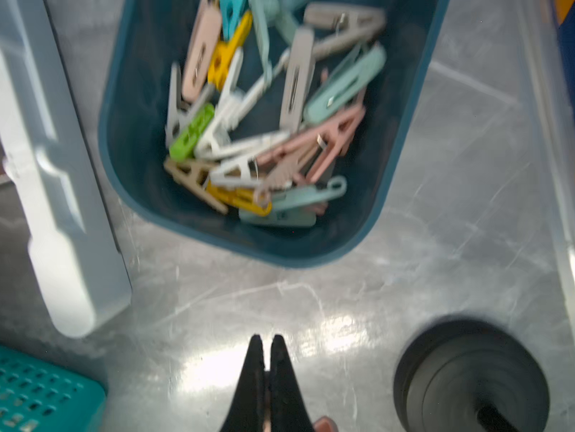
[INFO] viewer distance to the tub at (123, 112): 13.5 cm.
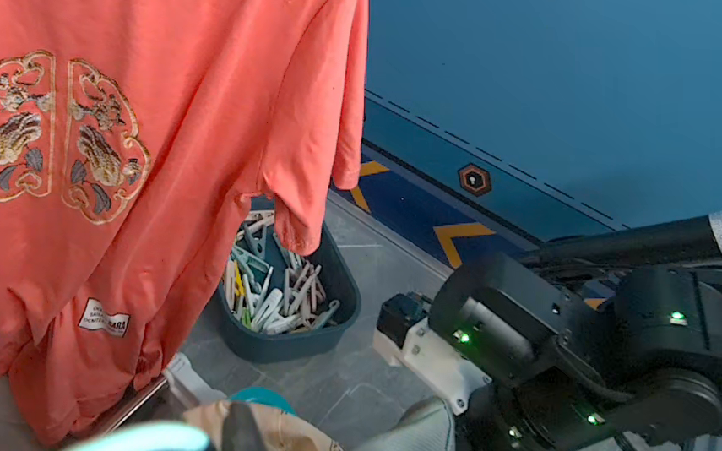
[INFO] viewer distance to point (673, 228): 57.7 cm.
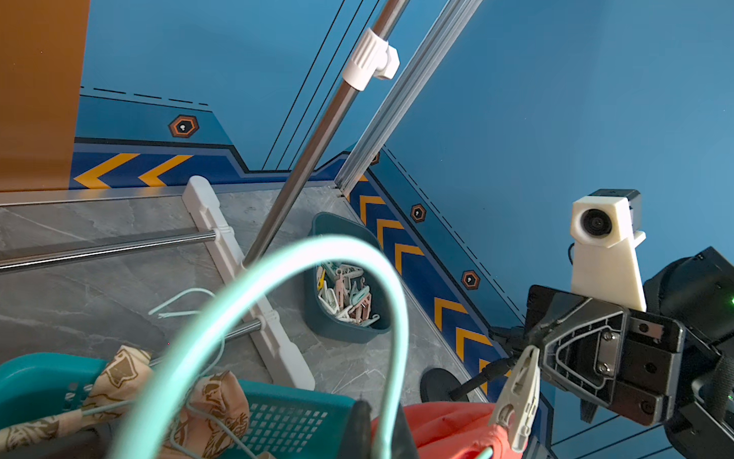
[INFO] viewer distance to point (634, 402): 22.5 cm.
